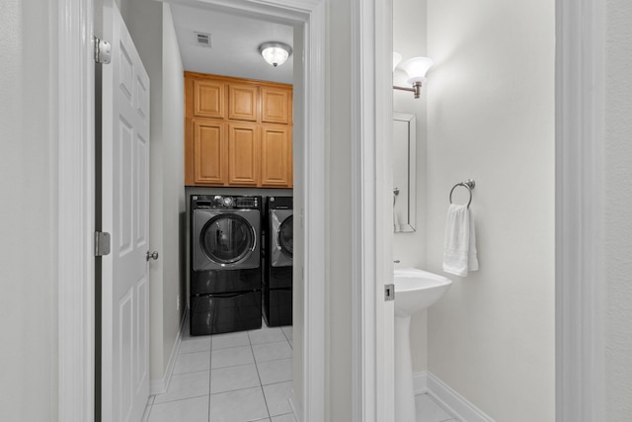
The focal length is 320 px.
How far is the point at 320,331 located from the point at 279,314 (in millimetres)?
2143

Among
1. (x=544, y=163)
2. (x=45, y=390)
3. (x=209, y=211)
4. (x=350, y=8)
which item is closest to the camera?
(x=45, y=390)

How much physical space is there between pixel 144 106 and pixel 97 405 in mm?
1481

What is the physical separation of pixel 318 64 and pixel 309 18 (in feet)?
0.67

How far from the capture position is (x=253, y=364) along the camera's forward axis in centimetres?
257

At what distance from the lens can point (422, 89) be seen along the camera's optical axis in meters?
2.16

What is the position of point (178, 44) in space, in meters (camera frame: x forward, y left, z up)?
(2.99, 1.27, 1.53)

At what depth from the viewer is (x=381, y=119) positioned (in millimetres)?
1093

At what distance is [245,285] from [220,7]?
2.52 meters

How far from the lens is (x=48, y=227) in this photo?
3.34 ft

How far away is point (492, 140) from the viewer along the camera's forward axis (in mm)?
1733

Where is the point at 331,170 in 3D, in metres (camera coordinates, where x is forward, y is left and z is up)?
(1.36, -0.06, 0.17)

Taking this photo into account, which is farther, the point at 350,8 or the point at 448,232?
the point at 448,232

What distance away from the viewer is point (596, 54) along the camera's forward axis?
16.7 inches

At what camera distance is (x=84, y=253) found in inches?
43.3

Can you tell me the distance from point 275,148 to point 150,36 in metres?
1.96

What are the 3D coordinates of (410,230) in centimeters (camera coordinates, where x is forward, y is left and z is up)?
(212, -62, -13)

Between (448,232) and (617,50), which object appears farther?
(448,232)

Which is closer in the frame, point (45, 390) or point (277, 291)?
point (45, 390)

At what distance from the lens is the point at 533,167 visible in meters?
1.52

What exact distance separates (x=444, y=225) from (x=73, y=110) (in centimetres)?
192

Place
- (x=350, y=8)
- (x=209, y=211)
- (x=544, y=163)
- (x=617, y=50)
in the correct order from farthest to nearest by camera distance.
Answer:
(x=209, y=211), (x=544, y=163), (x=350, y=8), (x=617, y=50)

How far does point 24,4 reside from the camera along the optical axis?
0.84 m
